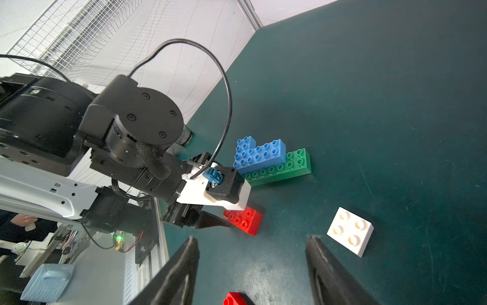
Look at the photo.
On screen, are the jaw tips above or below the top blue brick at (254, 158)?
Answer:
below
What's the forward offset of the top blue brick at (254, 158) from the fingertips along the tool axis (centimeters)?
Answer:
19.0
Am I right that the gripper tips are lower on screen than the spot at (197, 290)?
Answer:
no
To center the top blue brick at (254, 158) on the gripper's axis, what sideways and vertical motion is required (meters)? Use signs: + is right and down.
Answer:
+0.011, +0.050
